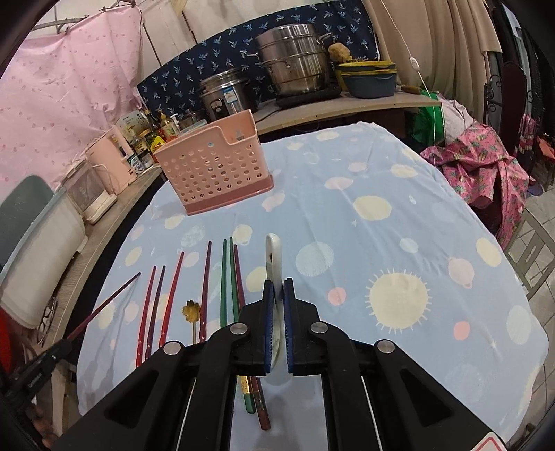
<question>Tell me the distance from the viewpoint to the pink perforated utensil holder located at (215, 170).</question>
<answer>Approximately 35.3 cm.</answer>
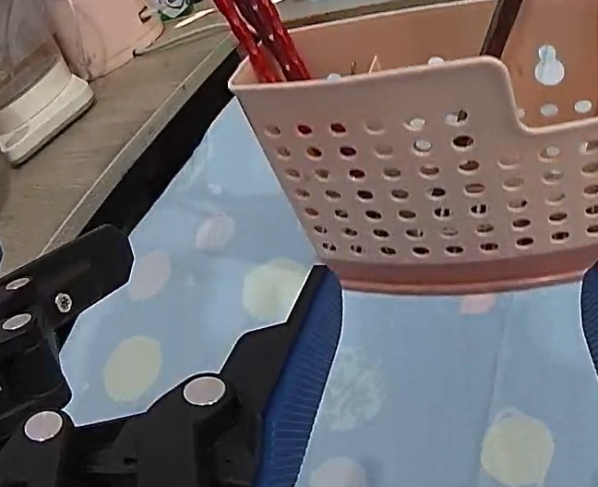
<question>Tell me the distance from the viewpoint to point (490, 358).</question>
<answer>Approximately 28.1 cm.</answer>
